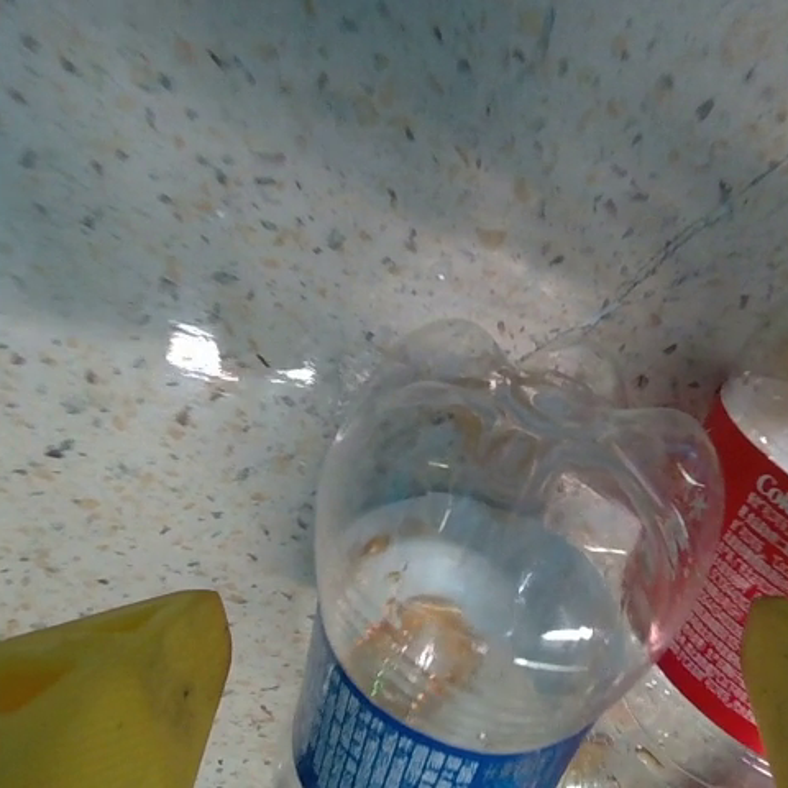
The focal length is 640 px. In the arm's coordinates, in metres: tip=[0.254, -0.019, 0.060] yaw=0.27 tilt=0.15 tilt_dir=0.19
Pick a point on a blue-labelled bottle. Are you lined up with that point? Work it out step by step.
Blue-labelled bottle: pixel (483, 624)
Spot straight below the gripper: (452, 460)
Offset right in the image ≈ 0.002 m
Offset up in the image ≈ -0.008 m
Image right, in the arm's axes = (cos(yaw), sin(yaw)) = (cos(0.27), sin(0.27)) = (0.964, 0.267)
Image up, in the arm's axes = (-sin(yaw), cos(yaw)) = (-0.267, 0.964)
Move = offset right · image right + offset up · image up = 0.002 · (0.964, 0.267) + (-0.008) · (-0.267, 0.964) = (0.004, -0.007) m
Target = tip + move = (0.254, -0.019) + (0.004, -0.007) = (0.258, -0.026) m
Length of the move = √(0.004² + (-0.007)²) = 0.008 m
Lined up (within 0.02 m)? 0.008 < 0.02, so yes
